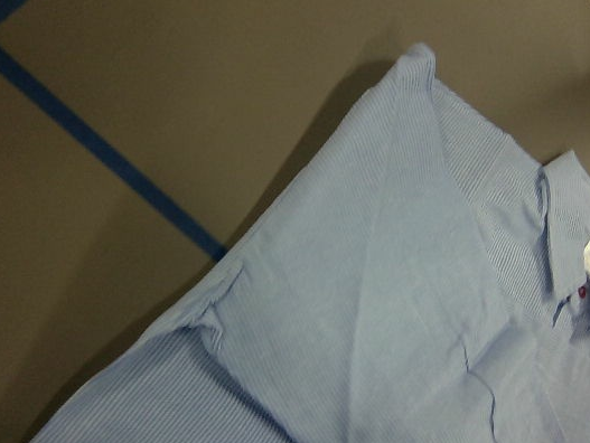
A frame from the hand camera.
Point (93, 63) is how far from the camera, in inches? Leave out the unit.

11.1

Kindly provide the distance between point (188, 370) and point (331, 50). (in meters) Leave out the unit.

0.224

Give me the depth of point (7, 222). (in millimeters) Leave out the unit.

260

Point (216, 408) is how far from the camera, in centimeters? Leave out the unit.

29.8

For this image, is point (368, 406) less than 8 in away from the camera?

nope

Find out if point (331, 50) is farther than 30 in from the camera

nope

